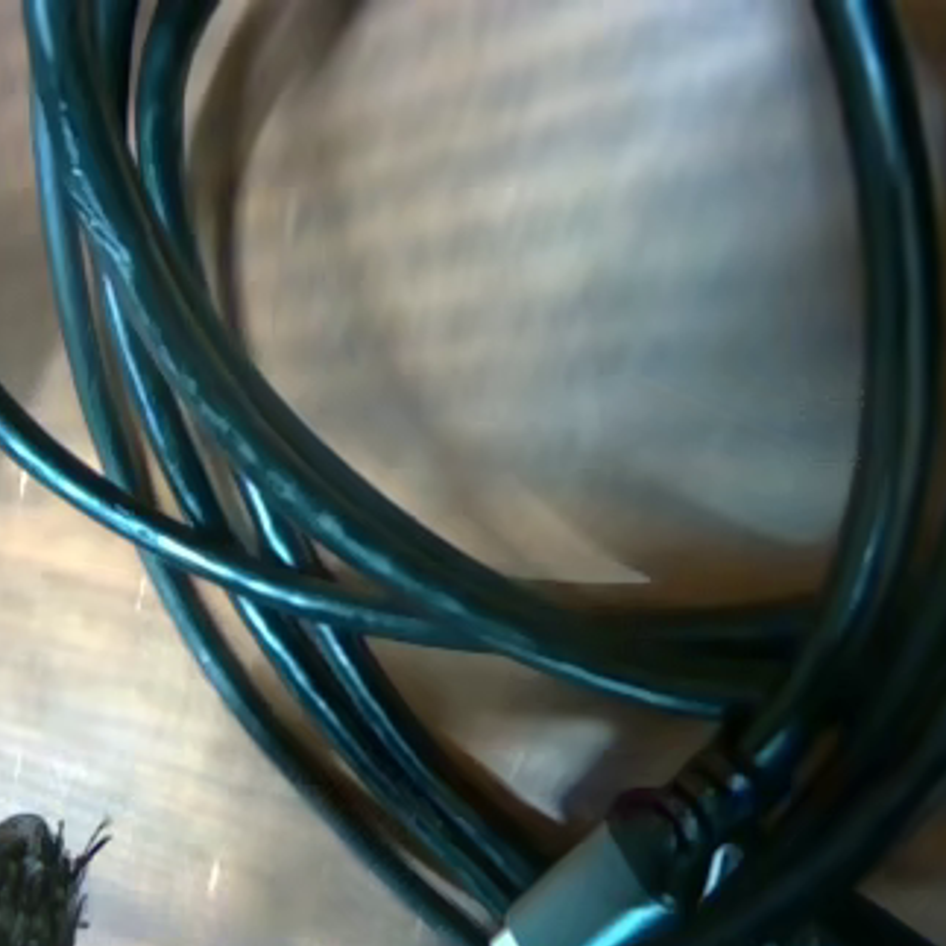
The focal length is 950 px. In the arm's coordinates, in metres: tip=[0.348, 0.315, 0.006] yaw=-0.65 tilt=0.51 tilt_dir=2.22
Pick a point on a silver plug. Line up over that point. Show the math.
Silver plug: pixel (593, 909)
Where the gripper would land: (465, 801)
Offset right in the picture ≈ 0.019 m
Offset up in the picture ≈ 0.003 m
Picture right, in the arm's axes = (cos(yaw), sin(yaw)) = (cos(-0.65), sin(-0.65)) = (0.796, -0.605)
Picture up, in the arm's axes = (-sin(yaw), cos(yaw)) = (0.605, 0.796)
Move = offset right × picture right + offset up × picture up = 0.019 × (0.796, -0.605) + 0.003 × (0.605, 0.796) = (0.017, -0.009) m
New position = tip + move = (0.348, 0.315) + (0.017, -0.009) = (0.365, 0.306) m
Length of the move = √(0.017² + (-0.009)²) = 0.019 m
Lined up before moving (within 0.02 m)? 0.019 < 0.02, so yes
